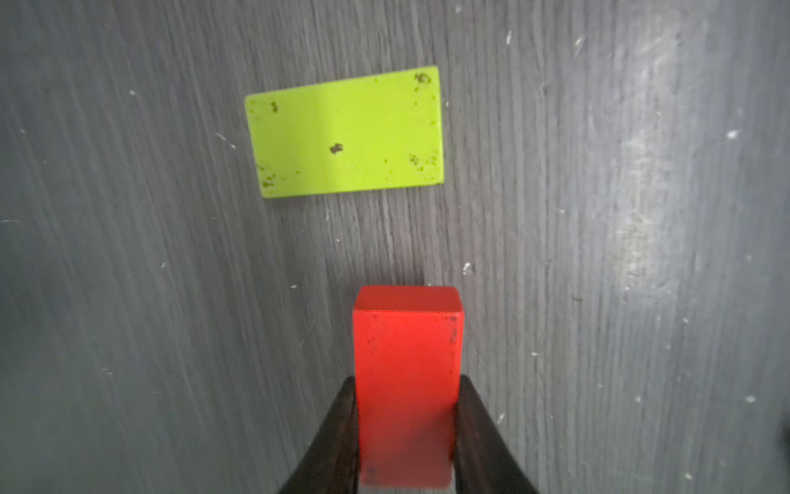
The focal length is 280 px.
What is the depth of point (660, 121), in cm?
7.9
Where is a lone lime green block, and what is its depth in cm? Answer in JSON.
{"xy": [345, 132], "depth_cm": 8.0}
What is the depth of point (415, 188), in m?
0.09
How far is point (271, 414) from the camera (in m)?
0.13
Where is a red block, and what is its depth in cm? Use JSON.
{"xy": [406, 364], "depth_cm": 7.7}
